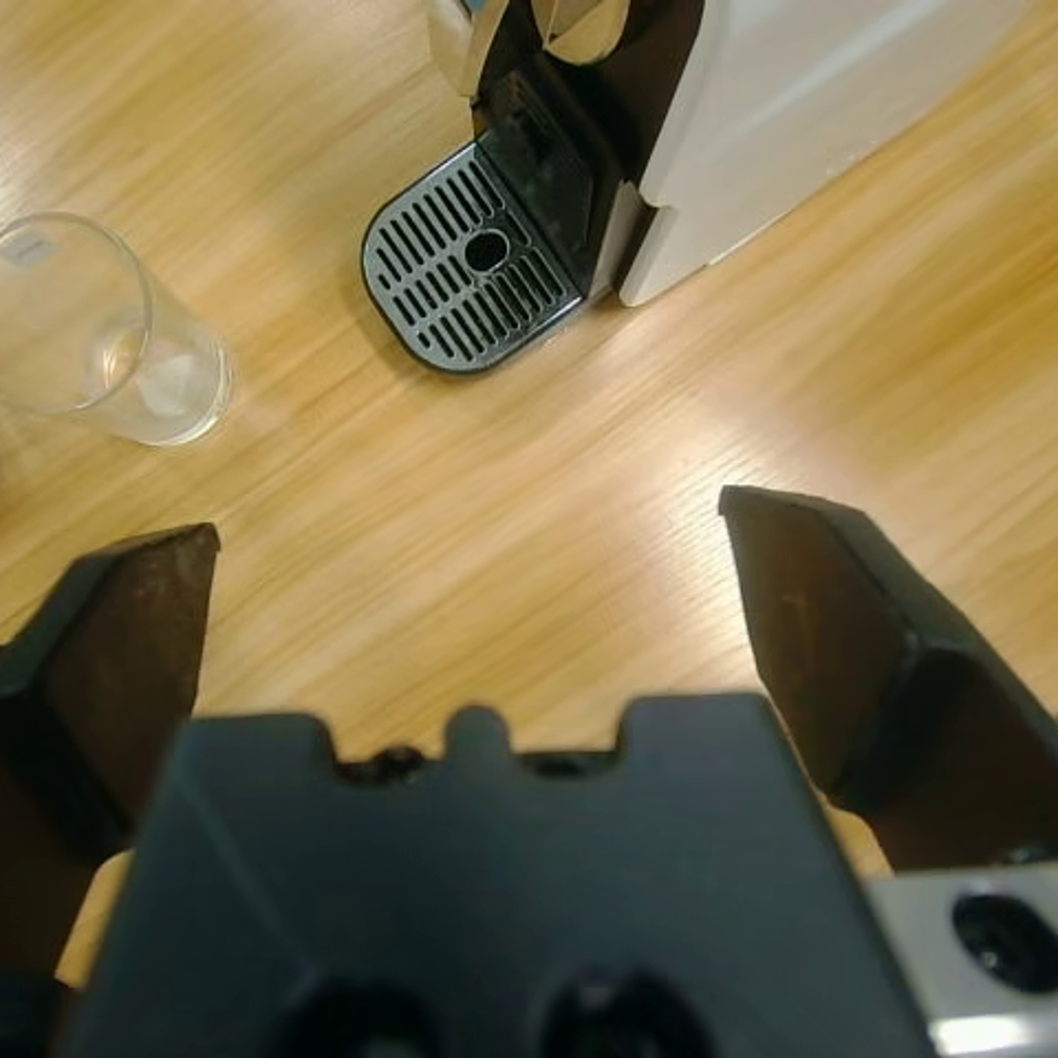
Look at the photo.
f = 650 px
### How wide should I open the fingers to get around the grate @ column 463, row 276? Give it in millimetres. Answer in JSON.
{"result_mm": 74}

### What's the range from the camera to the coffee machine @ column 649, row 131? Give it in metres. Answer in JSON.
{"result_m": 0.171}

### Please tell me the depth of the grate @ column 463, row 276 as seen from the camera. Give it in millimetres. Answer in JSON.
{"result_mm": 283}

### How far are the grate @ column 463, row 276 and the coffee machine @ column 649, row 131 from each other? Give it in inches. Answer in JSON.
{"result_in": 4.9}

